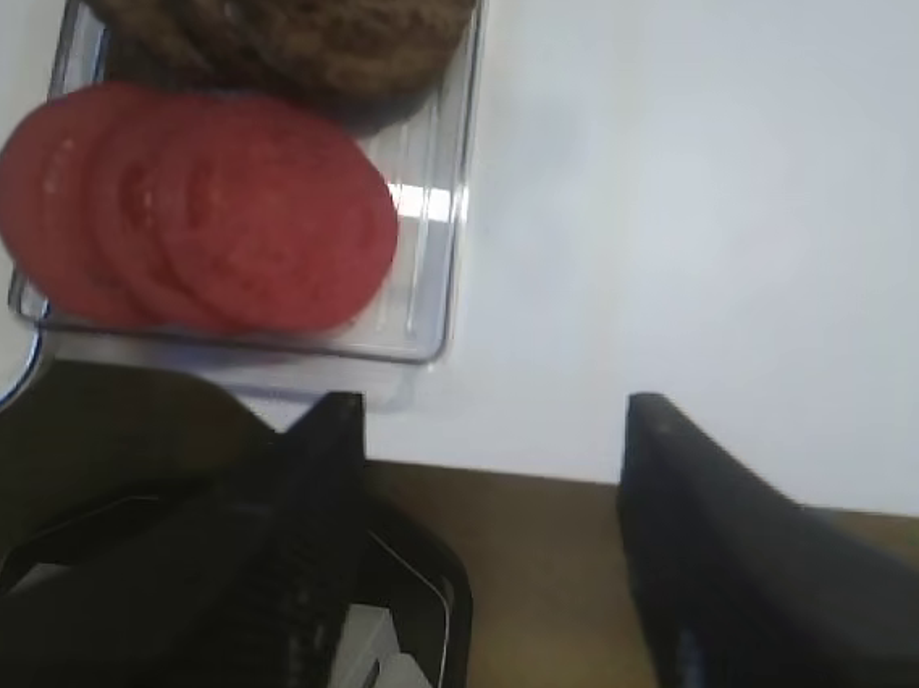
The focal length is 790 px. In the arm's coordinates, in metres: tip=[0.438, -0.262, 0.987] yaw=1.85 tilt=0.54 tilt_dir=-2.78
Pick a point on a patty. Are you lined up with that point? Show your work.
Patty: pixel (359, 10)
Spot straight below the gripper: (513, 429)
Offset right in the picture: about -0.052 m
Offset up in the picture: about 0.140 m
Picture right, in the arm's axes = (cos(yaw), sin(yaw)) = (cos(1.85), sin(1.85)) = (-0.276, 0.961)
Picture up, in the arm's axes = (-sin(yaw), cos(yaw)) = (-0.961, -0.276)
Move = offset right * picture right + offset up * picture up = -0.052 * (-0.276, 0.961) + 0.140 * (-0.961, -0.276) = (-0.120, -0.089) m
Target = tip + move = (0.438, -0.262) + (-0.120, -0.089) = (0.318, -0.351) m
Distance to move = sqrt((-0.120)^2 + (-0.089)^2) = 0.149 m
Lined up (within 0.02 m)? 0.149 >= 0.02, so no
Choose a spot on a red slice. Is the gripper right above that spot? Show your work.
Red slice: pixel (44, 160)
Spot straight below the gripper: (513, 429)
Offset right in the picture: about -0.138 m
Offset up in the picture: about 0.078 m
Picture right, in the arm's axes = (cos(yaw), sin(yaw)) = (cos(1.85), sin(1.85)) = (-0.276, 0.961)
Picture up, in the arm's axes = (-sin(yaw), cos(yaw)) = (-0.961, -0.276)
Move = offset right * picture right + offset up * picture up = -0.138 * (-0.276, 0.961) + 0.078 * (-0.961, -0.276) = (-0.037, -0.154) m
Target = tip + move = (0.438, -0.262) + (-0.037, -0.154) = (0.401, -0.416) m
Distance to move = sqrt((-0.037)^2 + (-0.154)^2) = 0.158 m
Lined up (within 0.02 m)? 0.158 >= 0.02, so no
